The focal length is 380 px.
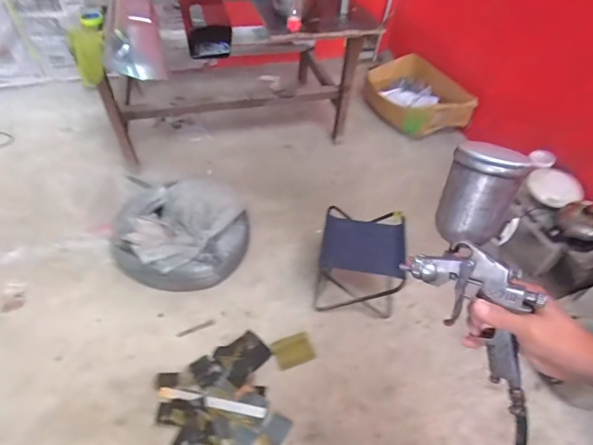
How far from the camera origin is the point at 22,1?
82.34 inches

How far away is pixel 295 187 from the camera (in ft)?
7.178

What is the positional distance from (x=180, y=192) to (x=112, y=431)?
93.8cm

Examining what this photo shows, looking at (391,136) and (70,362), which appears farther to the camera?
(391,136)

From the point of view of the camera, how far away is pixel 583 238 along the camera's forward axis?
1539 mm

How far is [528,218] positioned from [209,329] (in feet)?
4.909

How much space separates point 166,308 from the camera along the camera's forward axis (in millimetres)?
1481

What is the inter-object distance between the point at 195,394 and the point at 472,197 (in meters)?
1.177

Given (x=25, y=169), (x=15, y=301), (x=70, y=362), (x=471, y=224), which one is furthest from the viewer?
(x=25, y=169)

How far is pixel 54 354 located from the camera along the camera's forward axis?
1332 mm

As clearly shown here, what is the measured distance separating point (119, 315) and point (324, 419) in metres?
0.857

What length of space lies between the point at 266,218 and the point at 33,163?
1.297m

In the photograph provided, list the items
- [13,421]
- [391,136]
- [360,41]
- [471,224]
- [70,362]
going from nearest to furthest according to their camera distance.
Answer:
[471,224] → [13,421] → [70,362] → [360,41] → [391,136]

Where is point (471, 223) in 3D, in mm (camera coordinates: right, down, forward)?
(200, 1, 432)

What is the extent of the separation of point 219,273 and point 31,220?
38.33 inches

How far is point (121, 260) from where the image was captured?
1.518 meters

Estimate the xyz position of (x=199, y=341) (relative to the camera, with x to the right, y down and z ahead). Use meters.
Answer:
(-0.358, 0.438, 1.388)

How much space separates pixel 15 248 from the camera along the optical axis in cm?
165.1

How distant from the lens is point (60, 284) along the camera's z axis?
5.110ft

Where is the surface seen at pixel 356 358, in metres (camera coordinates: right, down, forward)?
(0.227, 0.512, 1.423)

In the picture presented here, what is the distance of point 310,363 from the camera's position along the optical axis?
1.386 metres

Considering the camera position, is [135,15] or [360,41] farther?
[360,41]

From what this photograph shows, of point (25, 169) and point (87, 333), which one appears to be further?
point (25, 169)
